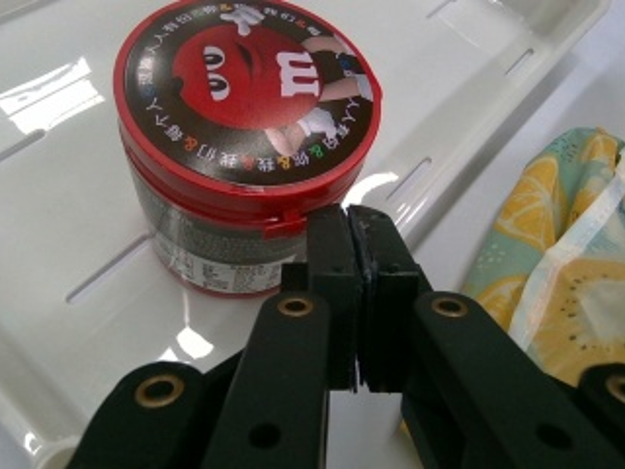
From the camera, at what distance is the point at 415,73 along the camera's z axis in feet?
0.745

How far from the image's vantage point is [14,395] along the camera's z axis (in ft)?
0.339

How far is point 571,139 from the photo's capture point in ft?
0.596

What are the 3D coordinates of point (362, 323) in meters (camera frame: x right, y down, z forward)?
(0.010, 0.018, 0.084)

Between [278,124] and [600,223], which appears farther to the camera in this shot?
[600,223]

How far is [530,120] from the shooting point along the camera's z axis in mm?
230

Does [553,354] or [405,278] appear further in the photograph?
[553,354]

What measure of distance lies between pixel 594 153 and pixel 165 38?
164 millimetres

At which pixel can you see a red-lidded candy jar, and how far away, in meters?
(245, 118), 0.106 meters

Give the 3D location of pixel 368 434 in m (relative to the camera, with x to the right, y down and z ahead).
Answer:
(0.019, 0.069, 0.145)

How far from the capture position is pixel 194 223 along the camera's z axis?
0.111m

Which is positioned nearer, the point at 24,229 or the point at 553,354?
the point at 553,354

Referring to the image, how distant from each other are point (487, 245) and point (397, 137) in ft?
0.238

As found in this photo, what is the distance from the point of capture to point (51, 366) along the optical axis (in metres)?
0.135

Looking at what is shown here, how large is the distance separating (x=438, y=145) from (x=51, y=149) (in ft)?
0.567

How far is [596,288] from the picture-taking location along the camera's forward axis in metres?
0.113

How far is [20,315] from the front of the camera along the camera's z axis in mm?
139

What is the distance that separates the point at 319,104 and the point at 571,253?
8.8cm
